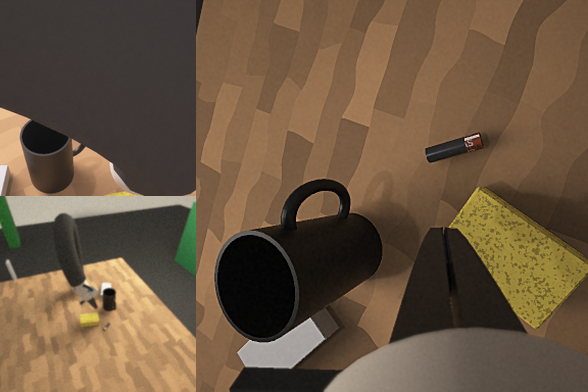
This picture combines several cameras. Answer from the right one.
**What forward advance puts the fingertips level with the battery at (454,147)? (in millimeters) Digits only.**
108

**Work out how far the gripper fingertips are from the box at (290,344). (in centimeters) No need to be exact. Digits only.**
25

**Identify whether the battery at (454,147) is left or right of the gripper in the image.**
right

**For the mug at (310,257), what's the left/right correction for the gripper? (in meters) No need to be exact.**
0.09 left

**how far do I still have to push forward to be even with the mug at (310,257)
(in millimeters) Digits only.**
31

